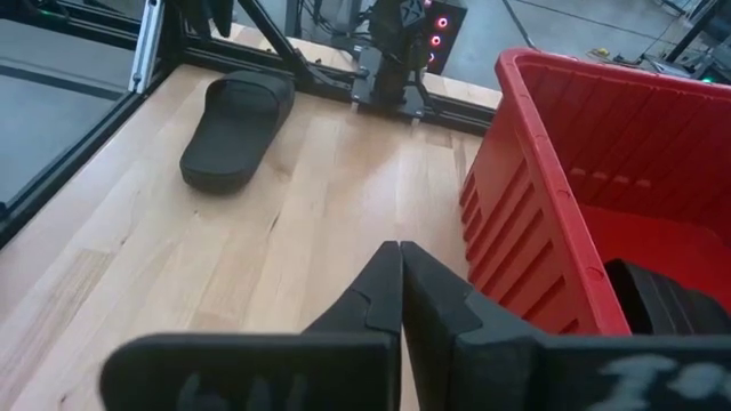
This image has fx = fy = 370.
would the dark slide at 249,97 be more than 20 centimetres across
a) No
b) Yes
a
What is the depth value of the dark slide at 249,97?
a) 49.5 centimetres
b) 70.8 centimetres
a
